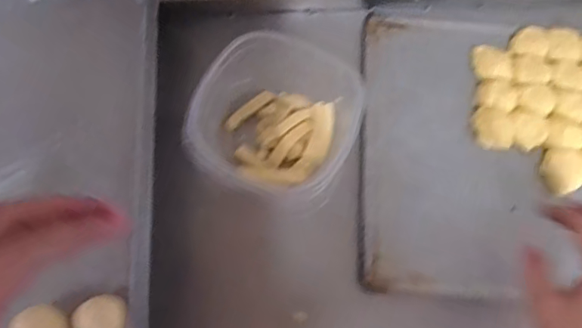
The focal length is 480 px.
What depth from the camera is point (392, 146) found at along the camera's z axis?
1.760 ft

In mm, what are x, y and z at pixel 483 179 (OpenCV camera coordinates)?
(212, 17, 527)

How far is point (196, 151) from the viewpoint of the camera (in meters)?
0.442

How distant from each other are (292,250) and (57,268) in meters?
0.221

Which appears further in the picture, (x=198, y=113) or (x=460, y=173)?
(x=460, y=173)

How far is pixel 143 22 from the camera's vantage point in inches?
18.86

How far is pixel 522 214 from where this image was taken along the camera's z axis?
513 millimetres

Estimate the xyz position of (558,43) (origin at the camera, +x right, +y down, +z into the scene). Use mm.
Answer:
(316, -143, 568)

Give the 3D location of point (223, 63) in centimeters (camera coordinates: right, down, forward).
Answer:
(-6.7, -10.0, 47.8)

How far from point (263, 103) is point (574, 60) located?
36.7 cm

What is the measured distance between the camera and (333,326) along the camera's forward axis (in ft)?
1.580

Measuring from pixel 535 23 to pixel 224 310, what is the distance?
0.504 metres

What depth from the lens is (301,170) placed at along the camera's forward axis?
515 mm

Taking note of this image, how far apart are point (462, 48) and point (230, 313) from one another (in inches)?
16.05

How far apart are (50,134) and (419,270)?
38.6 centimetres

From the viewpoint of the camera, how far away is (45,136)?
0.454 meters

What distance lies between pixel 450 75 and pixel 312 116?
0.594 ft

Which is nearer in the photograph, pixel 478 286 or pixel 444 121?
pixel 478 286

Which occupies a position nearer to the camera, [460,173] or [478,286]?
[478,286]

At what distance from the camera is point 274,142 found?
0.523 metres

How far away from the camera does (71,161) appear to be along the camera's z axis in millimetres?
428
